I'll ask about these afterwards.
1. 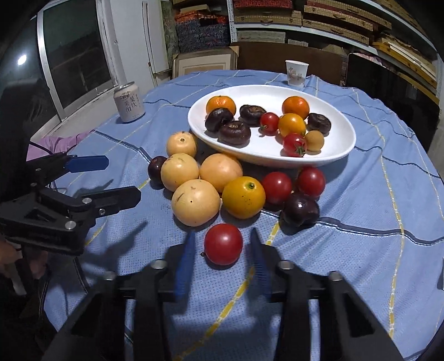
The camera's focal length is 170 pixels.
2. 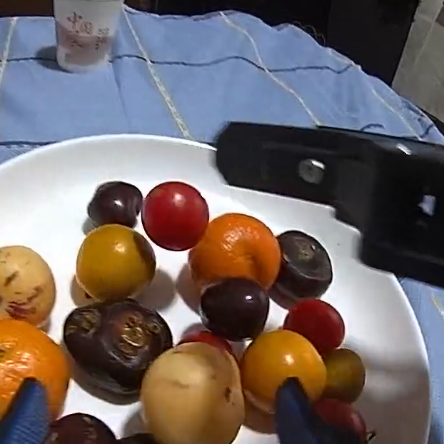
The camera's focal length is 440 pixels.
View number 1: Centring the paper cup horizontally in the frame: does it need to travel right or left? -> Left
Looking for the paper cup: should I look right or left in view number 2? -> Left
